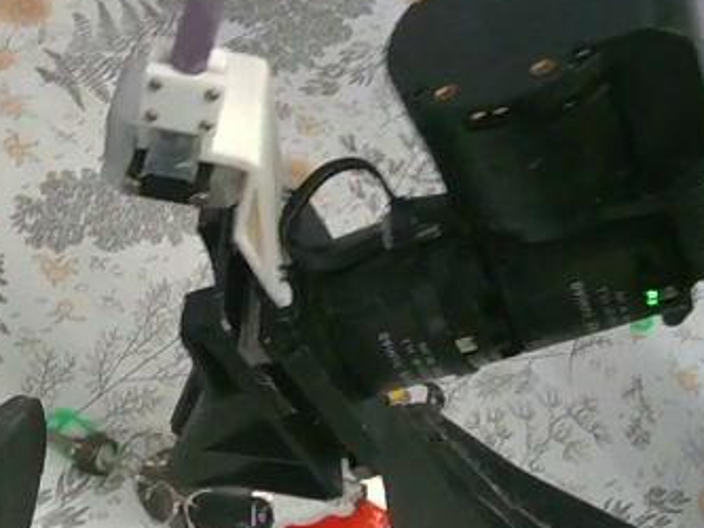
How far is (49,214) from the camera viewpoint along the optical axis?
19.77 inches

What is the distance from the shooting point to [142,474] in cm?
43.6

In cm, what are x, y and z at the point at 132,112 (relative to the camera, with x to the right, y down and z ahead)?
(-5.9, -4.1, 21.7)

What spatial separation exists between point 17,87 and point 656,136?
1.517ft

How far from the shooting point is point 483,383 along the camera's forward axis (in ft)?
1.786

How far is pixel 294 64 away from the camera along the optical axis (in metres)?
0.641

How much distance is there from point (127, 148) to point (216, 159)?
0.025 meters

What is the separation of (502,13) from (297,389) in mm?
133

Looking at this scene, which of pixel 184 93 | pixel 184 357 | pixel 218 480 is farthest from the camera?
pixel 184 357

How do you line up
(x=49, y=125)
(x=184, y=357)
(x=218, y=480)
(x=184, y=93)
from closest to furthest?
1. (x=184, y=93)
2. (x=218, y=480)
3. (x=184, y=357)
4. (x=49, y=125)

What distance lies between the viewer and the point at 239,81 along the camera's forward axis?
0.239 meters

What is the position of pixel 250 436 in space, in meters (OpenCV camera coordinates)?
(-0.038, 0.064, 0.300)

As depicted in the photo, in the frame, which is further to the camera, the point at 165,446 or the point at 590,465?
the point at 590,465

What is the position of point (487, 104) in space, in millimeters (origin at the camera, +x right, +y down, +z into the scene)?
(29, -35, 191)

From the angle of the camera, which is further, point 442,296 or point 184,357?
point 184,357

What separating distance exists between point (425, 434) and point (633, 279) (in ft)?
0.447

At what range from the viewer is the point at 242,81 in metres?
0.239

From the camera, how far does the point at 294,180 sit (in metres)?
0.580

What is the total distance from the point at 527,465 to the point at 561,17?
1.244 ft

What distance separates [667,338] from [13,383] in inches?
17.60

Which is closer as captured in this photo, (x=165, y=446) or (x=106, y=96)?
(x=165, y=446)

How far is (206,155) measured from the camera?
22.2 cm

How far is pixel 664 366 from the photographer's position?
0.601 metres
